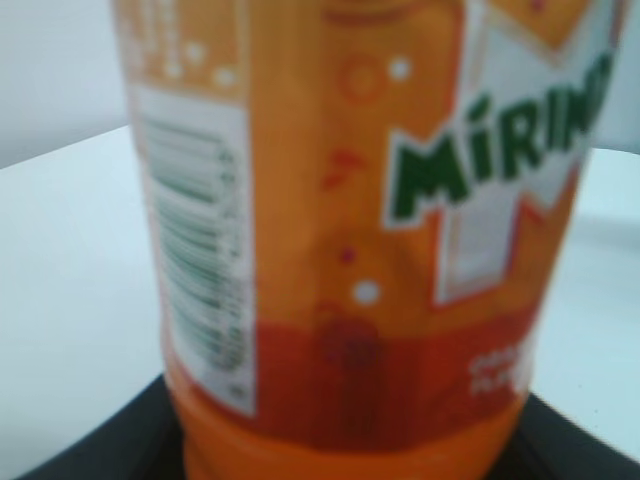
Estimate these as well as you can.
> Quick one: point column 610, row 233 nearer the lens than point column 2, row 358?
No.
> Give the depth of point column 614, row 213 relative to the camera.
About 350 mm.
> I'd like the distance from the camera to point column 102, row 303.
About 261 mm.
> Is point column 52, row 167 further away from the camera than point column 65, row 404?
Yes.
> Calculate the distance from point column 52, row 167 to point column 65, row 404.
About 235 mm.
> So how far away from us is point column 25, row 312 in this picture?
About 246 mm.
